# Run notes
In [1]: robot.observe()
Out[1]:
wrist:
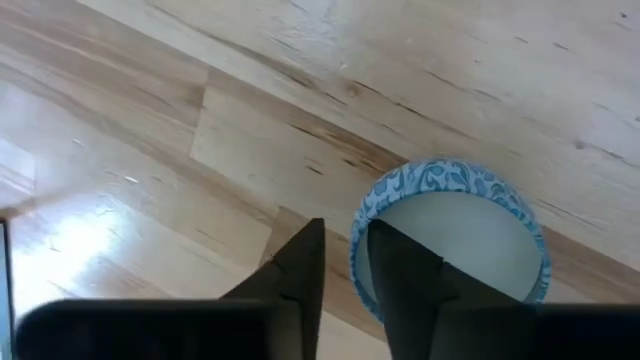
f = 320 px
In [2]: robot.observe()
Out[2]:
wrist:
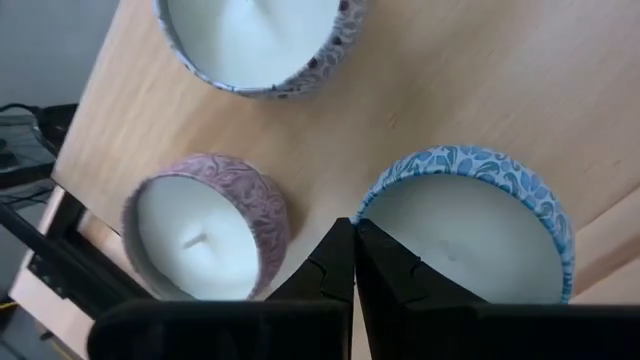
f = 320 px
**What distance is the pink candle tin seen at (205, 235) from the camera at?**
4.9 inches

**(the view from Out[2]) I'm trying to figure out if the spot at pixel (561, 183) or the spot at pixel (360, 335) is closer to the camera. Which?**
the spot at pixel (561, 183)

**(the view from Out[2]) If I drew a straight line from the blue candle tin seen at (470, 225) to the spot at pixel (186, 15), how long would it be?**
4.5 inches

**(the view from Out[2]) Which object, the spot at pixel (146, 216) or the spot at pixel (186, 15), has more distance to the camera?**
the spot at pixel (146, 216)

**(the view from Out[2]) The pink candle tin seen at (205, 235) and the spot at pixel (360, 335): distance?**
3.4 inches

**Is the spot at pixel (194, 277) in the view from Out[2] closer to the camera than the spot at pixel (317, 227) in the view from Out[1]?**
nope

